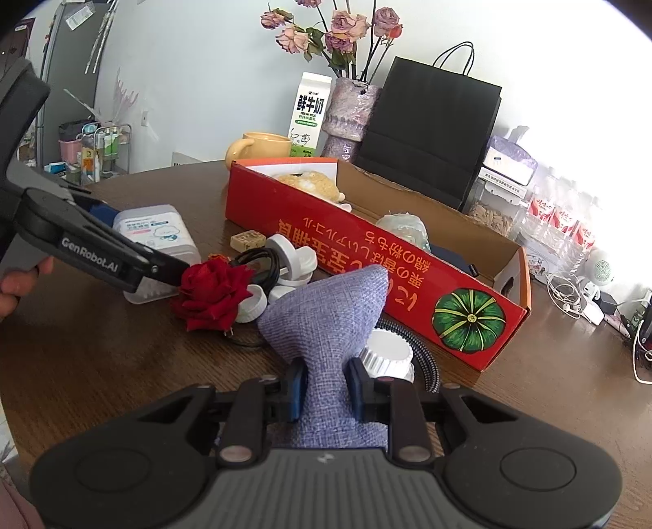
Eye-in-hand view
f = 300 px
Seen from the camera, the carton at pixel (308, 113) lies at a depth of 60.4 cm.
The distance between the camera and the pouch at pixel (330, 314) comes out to 14.0 cm.
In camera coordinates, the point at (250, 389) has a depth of 8.5 cm.
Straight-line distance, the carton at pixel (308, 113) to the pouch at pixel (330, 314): 62.6 cm.
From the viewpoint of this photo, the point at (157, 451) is 5.0 cm away.
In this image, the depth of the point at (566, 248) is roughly 50.4 cm.
